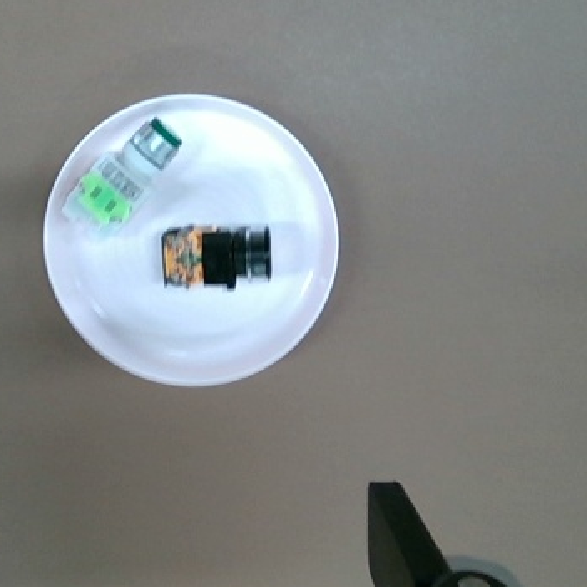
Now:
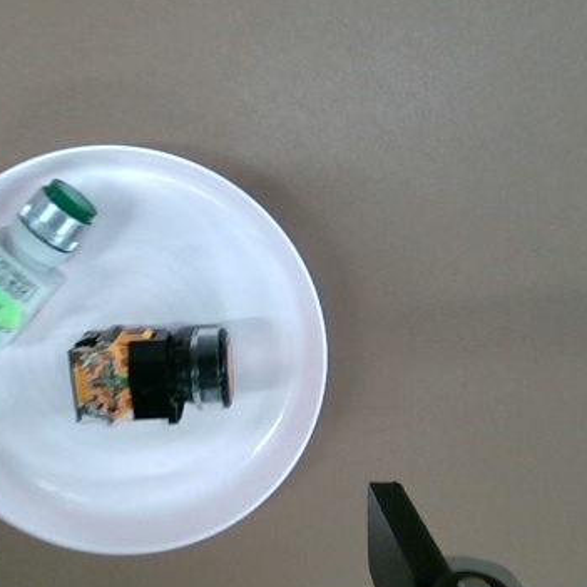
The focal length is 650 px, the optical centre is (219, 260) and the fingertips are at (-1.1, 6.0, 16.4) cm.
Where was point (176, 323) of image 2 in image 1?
[232, 223]
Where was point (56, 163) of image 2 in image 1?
[156, 105]
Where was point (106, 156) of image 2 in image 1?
[190, 102]
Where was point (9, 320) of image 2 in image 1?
[121, 213]
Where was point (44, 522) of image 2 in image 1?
[135, 360]
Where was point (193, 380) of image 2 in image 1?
[246, 260]
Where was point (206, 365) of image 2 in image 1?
[256, 250]
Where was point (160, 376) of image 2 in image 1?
[224, 256]
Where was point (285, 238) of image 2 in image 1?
[314, 166]
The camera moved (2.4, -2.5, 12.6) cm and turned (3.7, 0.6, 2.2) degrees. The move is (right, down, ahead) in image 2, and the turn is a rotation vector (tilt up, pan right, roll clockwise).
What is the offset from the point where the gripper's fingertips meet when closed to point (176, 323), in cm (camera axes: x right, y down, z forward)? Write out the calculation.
Same point in image 1: (232, 223)
Lens distortion: small
Corrected for the turn = (232, 223) rotated by (-3.7, -0.6, -2.2) degrees = (225, 265)
Shift in y = 265 − 323 = -58 px
Pixels from centre = 265 − 260 = 5 px
Depth = (focal length × move down − pixels from centre × move ahead) / shift = (650 × (-2.5) − 5 × 12.6) / (-58) = (-1625 − 63) / (-58) = -1688 / (-58) = 29.1 cm
Right of the camera = (x − centre x) × depth / focal length = (176 − 219) × 29.1 / 650 = -1.9 cm
Down from the camera = (y − centre y) × depth / focal length = (323 − 260) × 29.1 / 650 = 2.8 cm
From the fingertips = (right, down, depth) − fingertips = (-1.9, 2.8, 29.1) − (-1.1, 6.0, 16.4) = (-0.8, -3.2, 12.7) cm
Between the fingers? no
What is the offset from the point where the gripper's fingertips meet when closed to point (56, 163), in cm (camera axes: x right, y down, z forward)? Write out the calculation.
Same point in image 1: (156, 105)
Lens distortion: small
Corrected for the turn = (156, 105) rotated by (-3.7, -0.6, -2.2) degrees = (145, 151)
Shift in x = 145 − 56 = 89 px
Pixels from centre = 145 − 219 = -74 px
Depth = (focal length × move right − pixels from centre × move ahead) / shift = (650 × 2.4 − (-74) × 12.6) / 89 = (1560 − (-932.4)) / 89 = 2492.4 / 89 = 28.0 cm
Right of the camera = (x − centre x) × depth / focal length = (56 − 219) × 28.0 / 650 = -7.0 cm
Down from the camera = (y − centre y) × depth / focal length = (163 − 260) × 28.0 / 650 = -4.2 cm
From the fingertips = (right, down, depth) − fingertips = (-7.0, -4.2, 28.0) − (-1.1, 6.0, 16.4) = (-5.9, -10.2, 11.6) cm
Between the fingers? no
